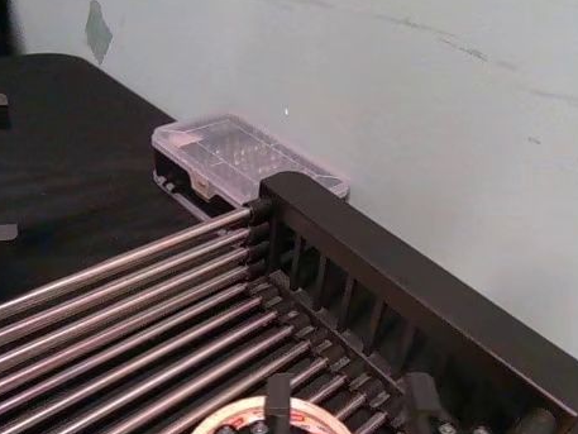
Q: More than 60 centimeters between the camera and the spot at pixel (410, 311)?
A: No.
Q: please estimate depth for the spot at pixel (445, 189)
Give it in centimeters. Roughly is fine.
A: Around 34 centimeters.
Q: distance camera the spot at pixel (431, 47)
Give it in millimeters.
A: Around 314 millimeters.
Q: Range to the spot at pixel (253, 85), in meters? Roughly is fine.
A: Around 0.47 meters.
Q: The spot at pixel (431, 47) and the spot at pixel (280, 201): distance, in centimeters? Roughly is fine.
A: Around 14 centimeters.
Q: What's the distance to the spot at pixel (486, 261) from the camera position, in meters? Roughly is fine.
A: Around 0.33 meters.
